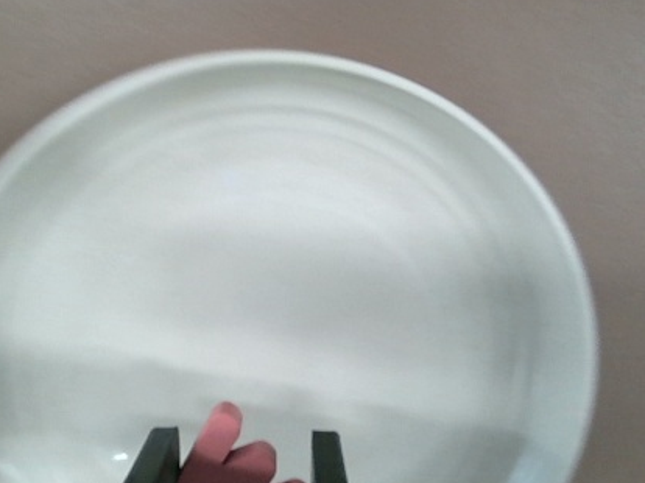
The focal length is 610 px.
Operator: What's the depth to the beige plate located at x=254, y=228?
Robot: approx. 7.3 inches
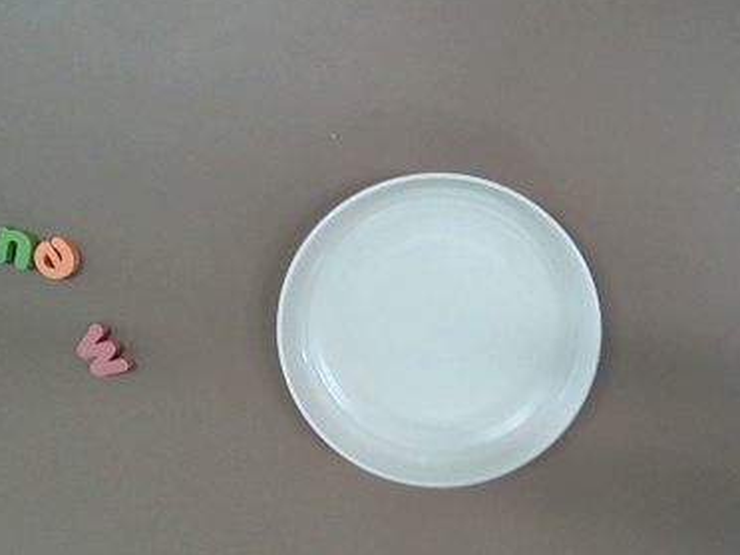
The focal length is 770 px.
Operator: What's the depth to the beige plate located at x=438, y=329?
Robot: approx. 19.2 inches
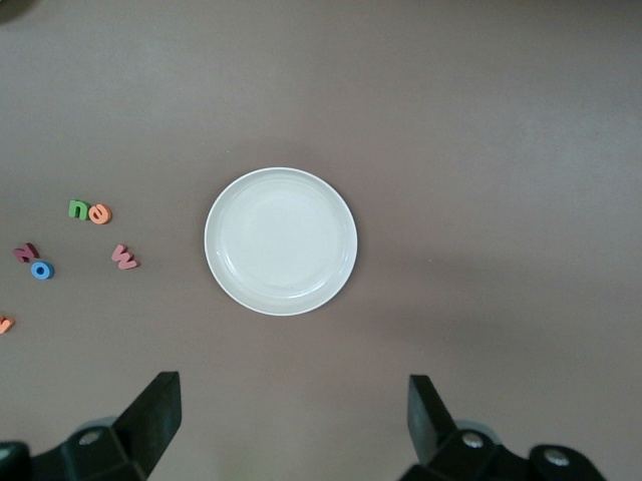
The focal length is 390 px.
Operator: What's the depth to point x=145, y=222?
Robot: approx. 20.7 inches
